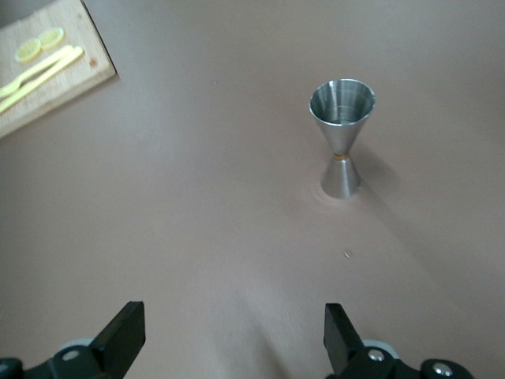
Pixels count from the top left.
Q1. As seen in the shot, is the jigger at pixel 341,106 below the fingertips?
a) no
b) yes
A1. a) no

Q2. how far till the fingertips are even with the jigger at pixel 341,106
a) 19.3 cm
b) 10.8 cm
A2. b) 10.8 cm

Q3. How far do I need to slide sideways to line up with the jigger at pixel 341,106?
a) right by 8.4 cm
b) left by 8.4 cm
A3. a) right by 8.4 cm

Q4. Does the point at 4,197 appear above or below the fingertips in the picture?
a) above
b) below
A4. a) above

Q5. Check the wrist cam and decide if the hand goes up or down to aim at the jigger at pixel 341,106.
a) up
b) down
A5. a) up

